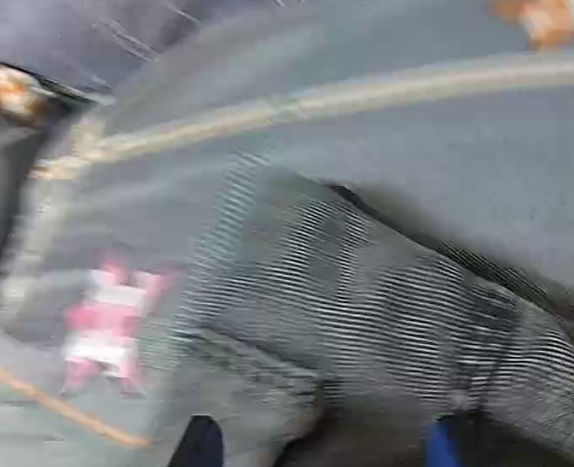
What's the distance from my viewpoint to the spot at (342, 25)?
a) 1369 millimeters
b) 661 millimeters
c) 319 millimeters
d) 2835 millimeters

c)

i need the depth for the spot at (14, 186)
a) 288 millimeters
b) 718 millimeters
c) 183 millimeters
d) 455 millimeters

d)

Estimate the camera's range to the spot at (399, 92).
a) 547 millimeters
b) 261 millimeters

b)

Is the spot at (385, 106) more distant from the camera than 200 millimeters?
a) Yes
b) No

a)

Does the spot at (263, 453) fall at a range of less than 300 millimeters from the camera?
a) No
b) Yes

b)

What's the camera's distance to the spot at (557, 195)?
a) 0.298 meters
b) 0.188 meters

b)

